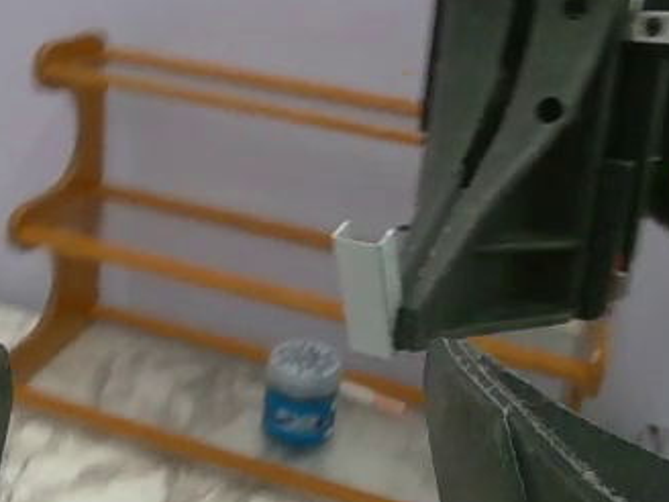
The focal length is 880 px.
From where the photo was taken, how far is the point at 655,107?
0.273m

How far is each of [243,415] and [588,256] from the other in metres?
0.574

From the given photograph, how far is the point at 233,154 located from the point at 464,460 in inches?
28.92

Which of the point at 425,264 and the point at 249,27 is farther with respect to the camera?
the point at 249,27

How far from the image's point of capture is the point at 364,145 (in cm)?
81.3

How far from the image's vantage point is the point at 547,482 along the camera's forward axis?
0.092 m

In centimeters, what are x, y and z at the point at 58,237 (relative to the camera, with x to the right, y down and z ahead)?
(-23.5, -1.1, 73.2)

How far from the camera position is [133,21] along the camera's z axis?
0.829m

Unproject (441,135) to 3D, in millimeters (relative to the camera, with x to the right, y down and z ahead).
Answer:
(30, -33, 259)

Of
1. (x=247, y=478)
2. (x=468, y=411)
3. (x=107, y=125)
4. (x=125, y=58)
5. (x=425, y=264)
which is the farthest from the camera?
(x=107, y=125)

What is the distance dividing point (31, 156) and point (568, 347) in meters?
0.566

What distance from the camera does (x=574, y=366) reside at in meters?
0.662

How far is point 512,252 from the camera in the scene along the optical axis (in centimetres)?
26.2

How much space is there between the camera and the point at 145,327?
904 millimetres

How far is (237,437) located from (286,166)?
255 mm

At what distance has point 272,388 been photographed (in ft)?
2.452

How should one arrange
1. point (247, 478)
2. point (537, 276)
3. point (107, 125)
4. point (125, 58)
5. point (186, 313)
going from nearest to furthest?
point (537, 276), point (247, 478), point (125, 58), point (107, 125), point (186, 313)

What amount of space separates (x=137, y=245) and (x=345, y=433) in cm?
28.3

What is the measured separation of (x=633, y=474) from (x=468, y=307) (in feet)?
0.508

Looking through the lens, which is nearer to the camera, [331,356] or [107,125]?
[331,356]

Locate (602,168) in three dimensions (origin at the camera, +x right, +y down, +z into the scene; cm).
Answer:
(8.0, -2.5, 27.1)

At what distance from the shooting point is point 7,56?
868mm
